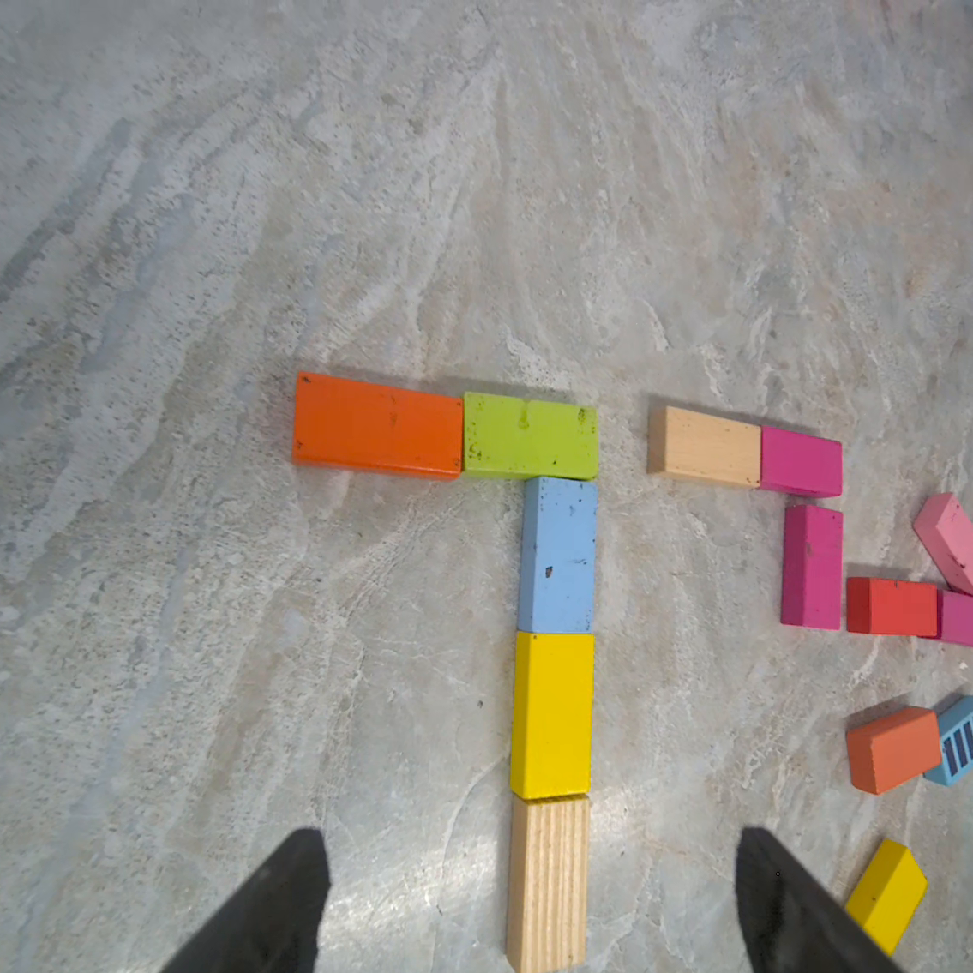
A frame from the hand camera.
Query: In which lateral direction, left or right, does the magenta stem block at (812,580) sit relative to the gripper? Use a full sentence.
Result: Relative to the gripper, the magenta stem block at (812,580) is on the right.
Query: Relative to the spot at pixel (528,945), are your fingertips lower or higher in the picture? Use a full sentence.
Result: The fingertips are higher in the picture.
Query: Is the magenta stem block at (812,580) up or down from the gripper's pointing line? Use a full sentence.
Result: For pointing at the magenta stem block at (812,580), the required vertical shift in the gripper's own frame is down.
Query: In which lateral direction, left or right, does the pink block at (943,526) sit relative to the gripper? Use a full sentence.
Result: Relative to the gripper, the pink block at (943,526) is on the right.
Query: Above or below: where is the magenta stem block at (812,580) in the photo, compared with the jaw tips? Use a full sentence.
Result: In the photo, the magenta stem block at (812,580) is above the jaw tips.
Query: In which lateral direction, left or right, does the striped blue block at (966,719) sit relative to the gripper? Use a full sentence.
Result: Relative to the gripper, the striped blue block at (966,719) is on the right.
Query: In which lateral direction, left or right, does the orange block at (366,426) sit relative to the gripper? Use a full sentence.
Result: Relative to the gripper, the orange block at (366,426) is on the left.
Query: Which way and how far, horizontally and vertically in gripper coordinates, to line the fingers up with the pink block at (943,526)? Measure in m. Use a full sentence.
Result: To line the gripper up with the pink block at (943,526) in its own frame, it should move 0.250 m right and 0.072 m down.
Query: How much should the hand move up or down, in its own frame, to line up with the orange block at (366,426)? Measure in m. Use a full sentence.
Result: The gripper's vertical error to the orange block at (366,426), expressed in its own frame, is 0.023 m up.
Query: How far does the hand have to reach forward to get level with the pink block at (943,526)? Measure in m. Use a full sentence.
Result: Measured along the approach axis, the fingertips are short of the pink block at (943,526) by 0.250 m.
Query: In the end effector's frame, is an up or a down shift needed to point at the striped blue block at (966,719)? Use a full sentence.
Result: For pointing at the striped blue block at (966,719), the required vertical shift in gripper coordinates is down.
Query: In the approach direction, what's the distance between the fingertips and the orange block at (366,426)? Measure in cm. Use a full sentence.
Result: In the pointing direction, the distance still to close between the jaws and the orange block at (366,426) is 14.0 cm.
